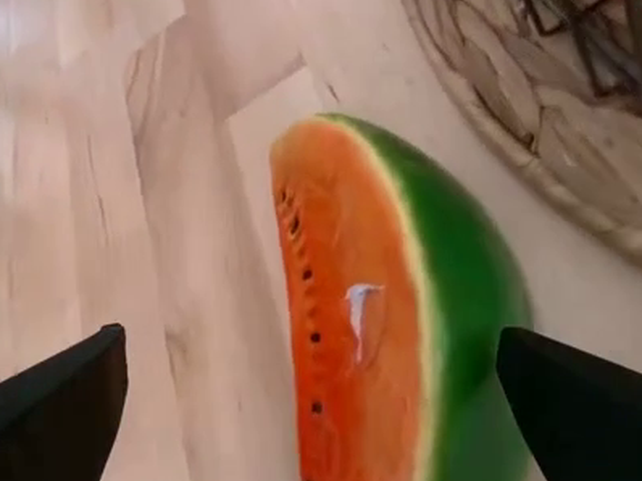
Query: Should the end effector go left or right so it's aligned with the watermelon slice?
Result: right
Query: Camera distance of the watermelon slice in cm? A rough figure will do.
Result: 11 cm
